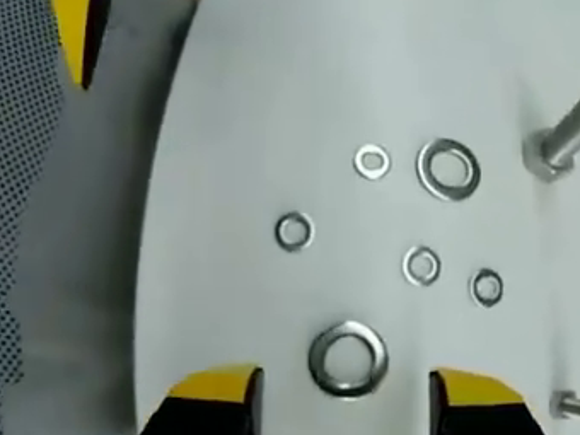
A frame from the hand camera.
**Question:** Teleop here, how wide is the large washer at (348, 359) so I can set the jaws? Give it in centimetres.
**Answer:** 3.7

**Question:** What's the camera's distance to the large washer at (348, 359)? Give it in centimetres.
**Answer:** 15.6

